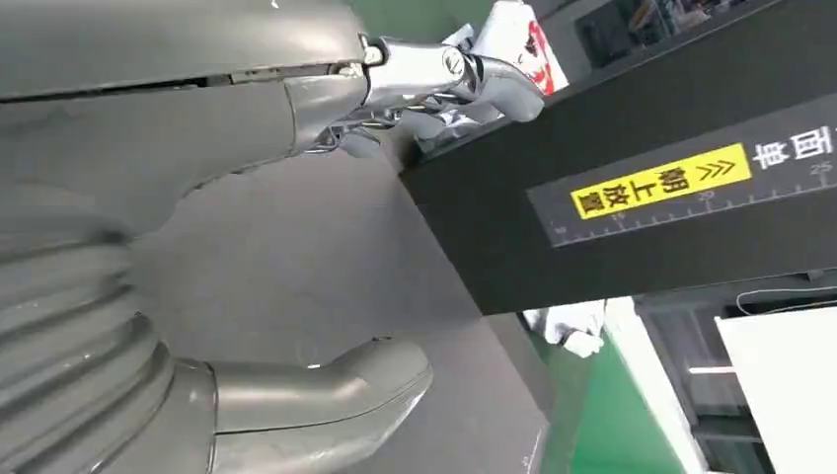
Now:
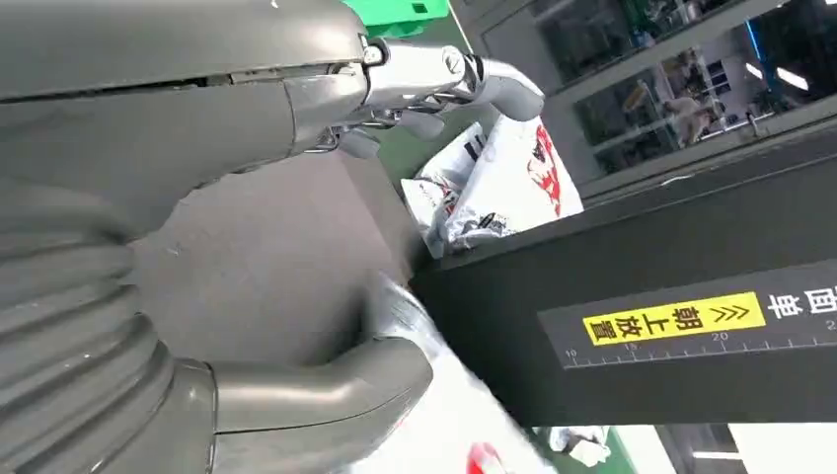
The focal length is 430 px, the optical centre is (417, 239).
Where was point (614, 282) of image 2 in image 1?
[601, 150]
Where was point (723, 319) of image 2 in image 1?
[709, 176]
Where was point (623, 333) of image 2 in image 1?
[610, 203]
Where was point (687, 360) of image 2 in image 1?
[673, 224]
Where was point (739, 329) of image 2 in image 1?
[725, 185]
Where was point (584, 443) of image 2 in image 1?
[579, 334]
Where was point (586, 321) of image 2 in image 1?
[574, 195]
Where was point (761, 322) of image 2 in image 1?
[746, 175]
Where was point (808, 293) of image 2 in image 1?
[795, 138]
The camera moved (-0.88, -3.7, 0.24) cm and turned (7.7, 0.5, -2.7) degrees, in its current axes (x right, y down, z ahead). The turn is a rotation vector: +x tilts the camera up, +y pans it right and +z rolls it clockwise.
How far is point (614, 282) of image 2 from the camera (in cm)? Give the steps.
Match in image 1: (601, 150)
Lens distortion: small
With the camera's turn undone = (601, 150) rotated by (-7.7, -0.5, 2.7) degrees = (596, 218)
Parallax in y = 218 − 282 = -64 px
Pixels from centre = 218 − 239 = -21 px
Depth = (focal length × move down − pixels from centre × move ahead) / parallax = (430 × (-3.7) − (-21) × 0.24) / (-64) = (-1591 − (-5.04)) / (-64) = -1585.96 / (-64) = 24.8 cm
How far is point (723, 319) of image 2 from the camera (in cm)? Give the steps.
Match in image 1: (709, 176)
Lens distortion: small
With the camera's turn undone = (709, 176) rotated by (-7.7, -0.5, 2.7) degrees = (702, 248)
Parallax in y = 248 − 319 = -71 px
Pixels from centre = 248 − 239 = 9 px
Depth = (focal length × move down − pixels from centre × move ahead) / parallax = (430 × (-3.7) − 9 × 0.24) / (-71) = (-1591 − 2.16) / (-71) = -1593.16 / (-71) = 22.4 cm
